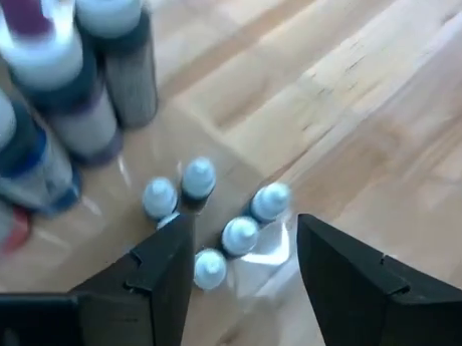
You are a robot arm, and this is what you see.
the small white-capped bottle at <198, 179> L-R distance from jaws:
Left 23 mm
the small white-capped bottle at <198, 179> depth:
166 mm
